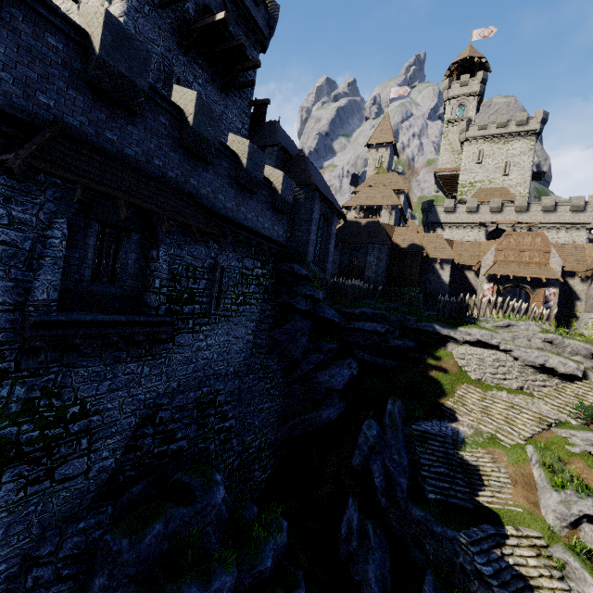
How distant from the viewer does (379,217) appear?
35812 mm

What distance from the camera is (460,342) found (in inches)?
936

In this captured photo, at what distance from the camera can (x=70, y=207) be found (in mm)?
7793

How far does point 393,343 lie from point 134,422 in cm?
1748

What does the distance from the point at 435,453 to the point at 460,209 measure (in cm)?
3993

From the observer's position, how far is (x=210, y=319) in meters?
13.1

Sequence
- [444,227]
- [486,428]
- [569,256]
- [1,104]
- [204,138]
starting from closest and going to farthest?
[1,104], [204,138], [486,428], [569,256], [444,227]

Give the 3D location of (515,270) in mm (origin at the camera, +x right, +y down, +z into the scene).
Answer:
(21421, -2581, 28984)

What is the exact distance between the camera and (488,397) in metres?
20.5

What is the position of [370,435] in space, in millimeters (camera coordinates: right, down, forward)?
(4010, 7591, 16141)

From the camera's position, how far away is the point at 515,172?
46781 mm

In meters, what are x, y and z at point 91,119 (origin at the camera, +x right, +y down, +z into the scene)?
(-5.32, -4.58, 7.69)

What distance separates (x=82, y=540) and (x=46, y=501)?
1.59 m

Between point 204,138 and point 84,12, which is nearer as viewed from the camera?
point 84,12

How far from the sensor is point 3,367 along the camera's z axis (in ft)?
23.0

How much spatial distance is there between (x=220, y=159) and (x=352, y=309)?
13512 millimetres

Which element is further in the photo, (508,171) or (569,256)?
(508,171)

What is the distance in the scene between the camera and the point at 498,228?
43.0 meters

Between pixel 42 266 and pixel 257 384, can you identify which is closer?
pixel 42 266

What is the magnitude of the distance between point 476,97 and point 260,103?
166ft

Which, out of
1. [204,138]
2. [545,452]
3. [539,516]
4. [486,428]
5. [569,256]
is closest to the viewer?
[204,138]

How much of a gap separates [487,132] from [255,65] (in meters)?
47.1

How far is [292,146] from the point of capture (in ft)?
79.6
